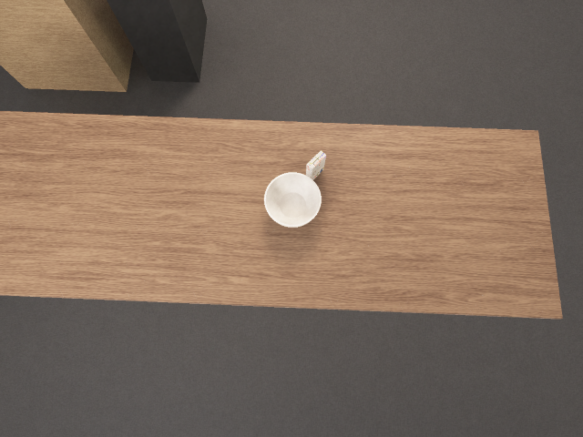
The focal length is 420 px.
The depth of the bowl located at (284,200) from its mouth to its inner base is 55 mm.
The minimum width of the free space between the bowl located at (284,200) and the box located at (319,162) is 8 mm.
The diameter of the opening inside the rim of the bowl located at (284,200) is 146 mm.
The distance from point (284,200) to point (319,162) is 154 mm.
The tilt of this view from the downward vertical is 16 degrees.
